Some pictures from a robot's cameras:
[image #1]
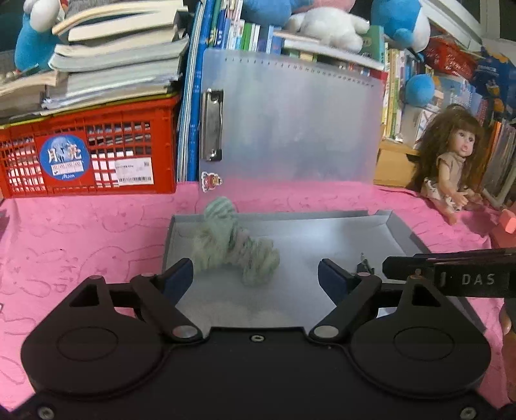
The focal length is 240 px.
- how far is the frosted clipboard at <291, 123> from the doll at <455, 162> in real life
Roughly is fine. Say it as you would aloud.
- thirty-nine centimetres
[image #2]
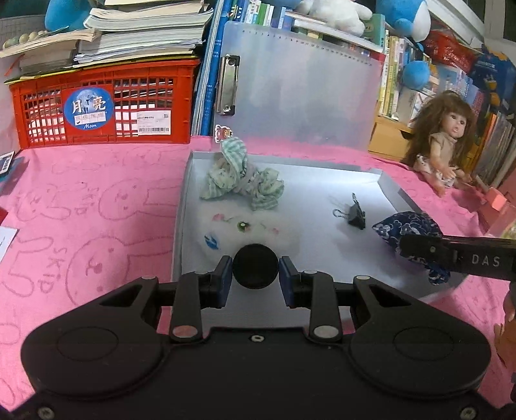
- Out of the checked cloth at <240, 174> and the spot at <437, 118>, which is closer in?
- the checked cloth at <240, 174>
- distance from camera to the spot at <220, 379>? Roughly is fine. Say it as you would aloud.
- four centimetres
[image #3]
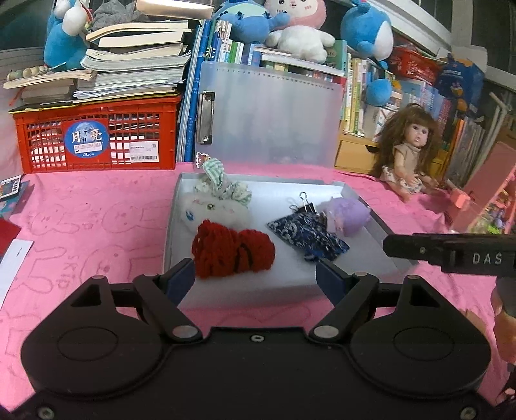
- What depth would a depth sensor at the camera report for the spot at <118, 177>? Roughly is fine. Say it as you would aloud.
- forty centimetres
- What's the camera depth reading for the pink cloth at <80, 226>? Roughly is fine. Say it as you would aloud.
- twenty-seven centimetres
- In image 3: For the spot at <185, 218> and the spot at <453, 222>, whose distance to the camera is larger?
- the spot at <453, 222>
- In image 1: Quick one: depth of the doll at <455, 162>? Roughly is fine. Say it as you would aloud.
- thirty-nine centimetres
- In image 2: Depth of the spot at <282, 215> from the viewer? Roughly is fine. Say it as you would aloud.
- twenty-seven centimetres
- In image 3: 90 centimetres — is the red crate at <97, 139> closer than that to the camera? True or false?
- true
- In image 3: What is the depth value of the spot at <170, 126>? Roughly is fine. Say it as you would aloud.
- forty-two centimetres
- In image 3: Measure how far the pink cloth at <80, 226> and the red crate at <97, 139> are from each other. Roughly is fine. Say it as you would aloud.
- twenty-one centimetres
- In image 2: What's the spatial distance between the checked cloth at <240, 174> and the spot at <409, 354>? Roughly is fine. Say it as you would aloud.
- twenty-three centimetres
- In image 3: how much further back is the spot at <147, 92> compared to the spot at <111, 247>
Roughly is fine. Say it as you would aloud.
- ten centimetres
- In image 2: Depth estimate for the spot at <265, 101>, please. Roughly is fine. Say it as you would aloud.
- thirty-nine centimetres
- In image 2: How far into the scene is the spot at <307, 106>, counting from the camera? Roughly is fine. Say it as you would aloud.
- forty-one centimetres
